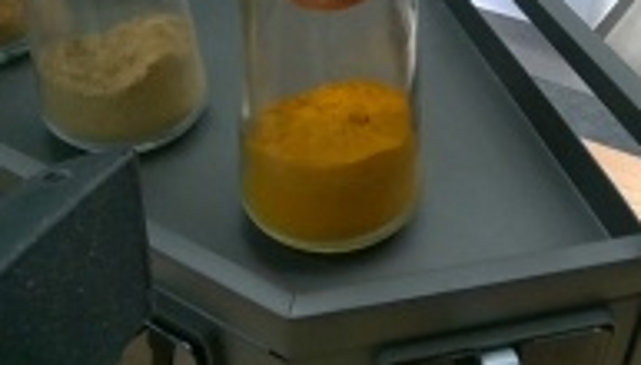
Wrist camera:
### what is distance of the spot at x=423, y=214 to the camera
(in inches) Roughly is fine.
9 in

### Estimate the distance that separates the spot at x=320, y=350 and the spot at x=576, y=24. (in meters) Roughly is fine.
0.14 m

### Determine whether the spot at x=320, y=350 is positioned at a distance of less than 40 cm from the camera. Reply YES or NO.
YES

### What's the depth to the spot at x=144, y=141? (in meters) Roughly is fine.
0.27 m

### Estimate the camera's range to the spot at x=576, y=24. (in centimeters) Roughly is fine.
24 cm

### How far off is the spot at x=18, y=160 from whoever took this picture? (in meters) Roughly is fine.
0.24 m

